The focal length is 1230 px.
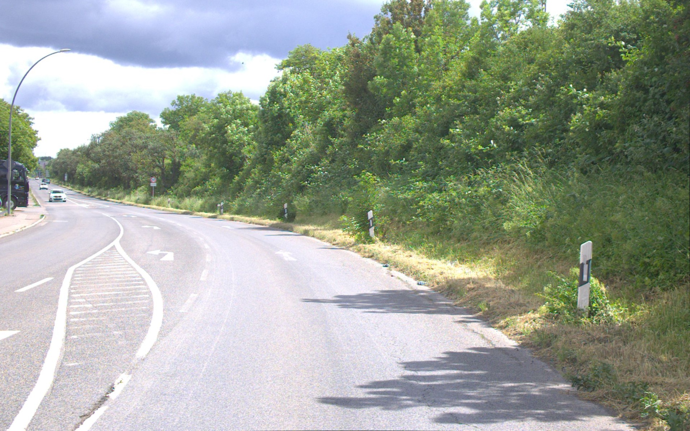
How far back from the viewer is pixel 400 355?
11888 millimetres

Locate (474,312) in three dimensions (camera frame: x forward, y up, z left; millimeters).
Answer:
(16376, -1340, -1750)

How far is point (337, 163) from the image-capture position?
2344 inches

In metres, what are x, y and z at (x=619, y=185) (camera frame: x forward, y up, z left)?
(20.24, 0.42, -4.55)

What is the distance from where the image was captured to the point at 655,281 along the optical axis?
1479 cm

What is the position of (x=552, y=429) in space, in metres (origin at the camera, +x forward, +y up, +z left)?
(8.23, -1.45, -1.40)

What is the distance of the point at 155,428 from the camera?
26.6 ft

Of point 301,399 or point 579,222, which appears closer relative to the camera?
point 301,399

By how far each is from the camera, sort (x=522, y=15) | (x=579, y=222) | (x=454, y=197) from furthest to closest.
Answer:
(x=522, y=15), (x=454, y=197), (x=579, y=222)

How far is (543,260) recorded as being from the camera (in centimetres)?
2064

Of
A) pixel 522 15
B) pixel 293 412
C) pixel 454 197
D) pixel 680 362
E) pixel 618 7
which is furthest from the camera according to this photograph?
pixel 522 15

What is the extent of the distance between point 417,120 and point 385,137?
5019 millimetres

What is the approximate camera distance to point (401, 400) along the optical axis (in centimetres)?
942

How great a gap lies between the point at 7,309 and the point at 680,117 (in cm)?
1070

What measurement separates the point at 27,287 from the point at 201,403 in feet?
37.6

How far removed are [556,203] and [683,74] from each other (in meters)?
4.07

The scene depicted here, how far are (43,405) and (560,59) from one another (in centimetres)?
2262

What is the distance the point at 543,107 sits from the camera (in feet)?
91.2

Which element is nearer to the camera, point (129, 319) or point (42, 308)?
point (129, 319)

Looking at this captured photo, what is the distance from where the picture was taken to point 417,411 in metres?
8.74

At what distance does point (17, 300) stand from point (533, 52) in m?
18.4

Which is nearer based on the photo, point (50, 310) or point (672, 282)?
point (672, 282)

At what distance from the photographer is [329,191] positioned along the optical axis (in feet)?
191
